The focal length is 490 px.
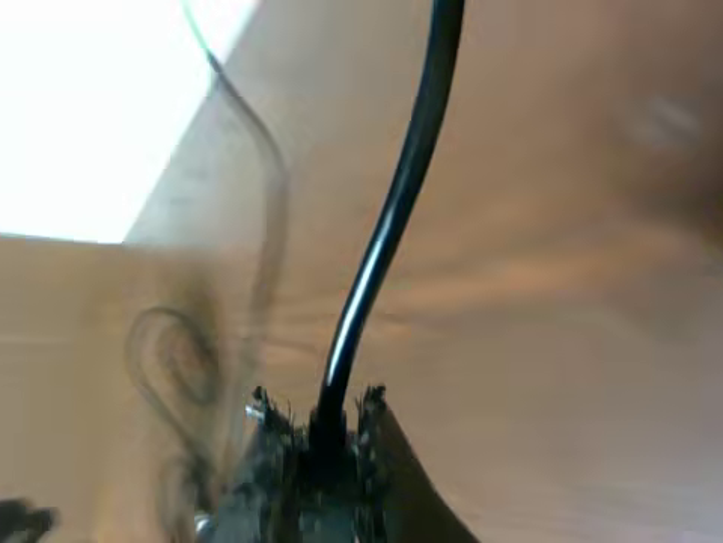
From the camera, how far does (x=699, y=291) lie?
140 millimetres

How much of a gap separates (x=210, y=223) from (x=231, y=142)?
8.8 cm

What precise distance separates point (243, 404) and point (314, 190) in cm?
18.7

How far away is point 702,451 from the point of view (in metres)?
0.137

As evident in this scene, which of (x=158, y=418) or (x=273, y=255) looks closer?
(x=273, y=255)

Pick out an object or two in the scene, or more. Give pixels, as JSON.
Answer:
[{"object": "thin black cable", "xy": [393, 227]}]

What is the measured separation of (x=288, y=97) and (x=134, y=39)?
0.839 feet

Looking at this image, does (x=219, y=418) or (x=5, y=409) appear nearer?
(x=219, y=418)

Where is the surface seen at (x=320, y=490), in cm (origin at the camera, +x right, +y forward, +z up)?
(-0.6, 6.4, -2.9)

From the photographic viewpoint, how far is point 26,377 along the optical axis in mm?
877

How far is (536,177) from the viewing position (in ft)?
0.601

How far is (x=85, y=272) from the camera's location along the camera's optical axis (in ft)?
3.223

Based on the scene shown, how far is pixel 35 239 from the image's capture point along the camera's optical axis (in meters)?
0.938

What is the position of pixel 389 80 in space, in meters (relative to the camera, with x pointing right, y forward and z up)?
(0.014, 0.259, 0.100)

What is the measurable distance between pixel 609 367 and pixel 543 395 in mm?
26

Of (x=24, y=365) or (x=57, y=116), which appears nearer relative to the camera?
(x=57, y=116)

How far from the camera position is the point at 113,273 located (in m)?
1.007

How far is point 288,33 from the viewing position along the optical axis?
36.7 cm
